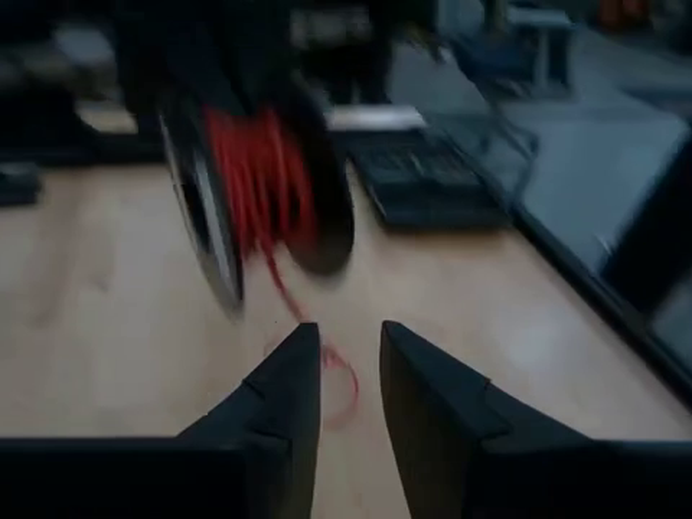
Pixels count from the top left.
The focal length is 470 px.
the point at x=558, y=150 depth estimate = 2936 millimetres
lens-to-point at x=558, y=97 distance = 2373 millimetres
closer: the point at x=287, y=289 or the point at x=23, y=398 = the point at x=23, y=398
